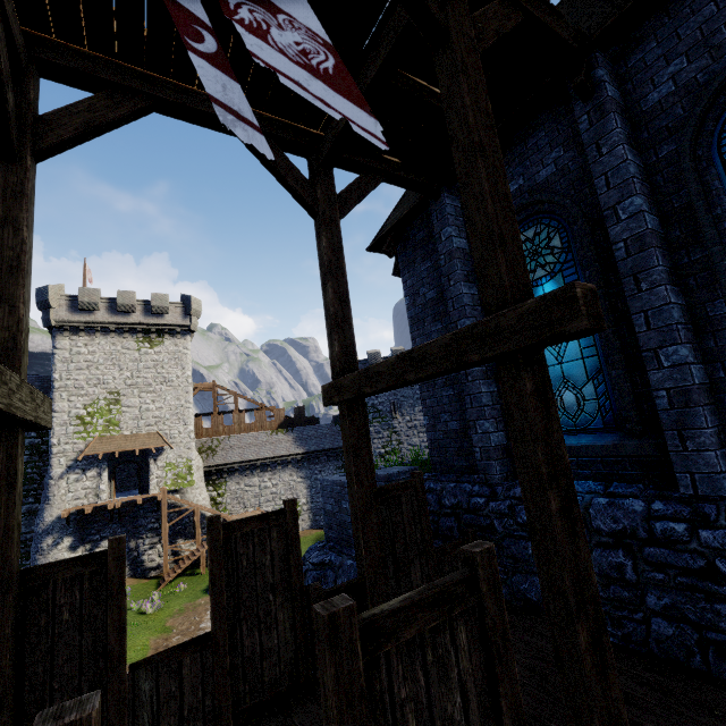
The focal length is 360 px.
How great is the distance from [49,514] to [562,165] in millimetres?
35631

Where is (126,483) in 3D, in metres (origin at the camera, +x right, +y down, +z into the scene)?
(-23.05, 11.77, 35.38)

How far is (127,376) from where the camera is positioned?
100 feet

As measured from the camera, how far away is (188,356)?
33438 millimetres

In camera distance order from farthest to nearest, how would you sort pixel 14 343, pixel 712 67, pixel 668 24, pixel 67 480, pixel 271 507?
pixel 271 507, pixel 67 480, pixel 668 24, pixel 712 67, pixel 14 343

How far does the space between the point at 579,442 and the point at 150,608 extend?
2618cm

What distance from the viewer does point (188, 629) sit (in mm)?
19609

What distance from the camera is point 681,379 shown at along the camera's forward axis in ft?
13.8

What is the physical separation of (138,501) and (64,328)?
49.1 ft

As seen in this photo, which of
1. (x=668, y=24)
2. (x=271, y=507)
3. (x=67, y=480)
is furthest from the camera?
(x=271, y=507)

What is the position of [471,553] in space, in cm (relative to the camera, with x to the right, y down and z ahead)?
(62, 108, 207)

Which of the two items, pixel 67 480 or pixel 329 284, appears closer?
pixel 329 284

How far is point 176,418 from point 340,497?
2646 cm

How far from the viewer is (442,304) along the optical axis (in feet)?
26.5

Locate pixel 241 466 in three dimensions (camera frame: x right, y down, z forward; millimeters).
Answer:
(-11831, 10070, 35219)

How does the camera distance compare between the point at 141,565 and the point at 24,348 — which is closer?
the point at 24,348

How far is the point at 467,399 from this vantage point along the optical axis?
693 cm

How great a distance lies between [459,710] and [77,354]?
3607 cm

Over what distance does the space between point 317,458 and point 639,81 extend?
36213mm

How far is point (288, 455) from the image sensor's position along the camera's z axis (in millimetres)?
36188

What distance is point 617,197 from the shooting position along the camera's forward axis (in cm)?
473

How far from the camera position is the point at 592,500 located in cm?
507
